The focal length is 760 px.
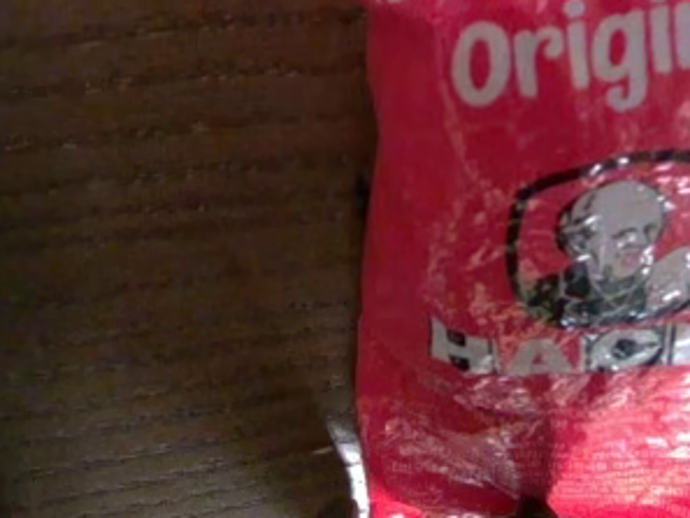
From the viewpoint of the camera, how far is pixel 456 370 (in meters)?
0.076

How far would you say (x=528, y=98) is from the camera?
0.063 meters

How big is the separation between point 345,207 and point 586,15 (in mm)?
32

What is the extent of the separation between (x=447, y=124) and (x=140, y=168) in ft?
0.101

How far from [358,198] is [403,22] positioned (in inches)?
0.88

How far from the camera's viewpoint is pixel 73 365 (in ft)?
0.268

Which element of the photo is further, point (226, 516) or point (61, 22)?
point (226, 516)

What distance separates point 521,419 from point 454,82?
0.120ft

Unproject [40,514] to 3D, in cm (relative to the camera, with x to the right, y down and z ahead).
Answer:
(-3.3, 2.8, 8.7)

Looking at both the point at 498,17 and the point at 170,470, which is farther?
the point at 170,470

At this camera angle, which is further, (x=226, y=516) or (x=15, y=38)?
(x=226, y=516)

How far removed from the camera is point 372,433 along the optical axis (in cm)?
8.2

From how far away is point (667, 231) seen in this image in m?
0.068

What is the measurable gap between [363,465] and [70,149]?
47 mm

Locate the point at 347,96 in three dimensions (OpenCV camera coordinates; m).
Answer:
(0.000, -0.016, 0.077)

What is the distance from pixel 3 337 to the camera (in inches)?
3.12

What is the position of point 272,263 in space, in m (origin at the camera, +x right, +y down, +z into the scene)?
(-0.007, 0.001, 0.082)

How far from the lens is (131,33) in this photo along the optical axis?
72 mm

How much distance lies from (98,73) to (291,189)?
0.069 ft

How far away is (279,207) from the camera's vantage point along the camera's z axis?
0.080 m

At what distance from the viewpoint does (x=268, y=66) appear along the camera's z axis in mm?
75
